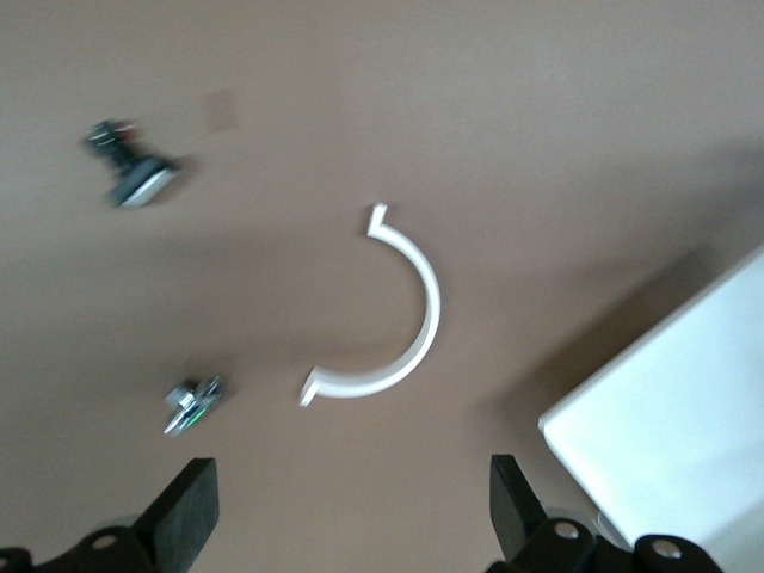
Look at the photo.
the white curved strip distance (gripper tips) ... 0.270 m
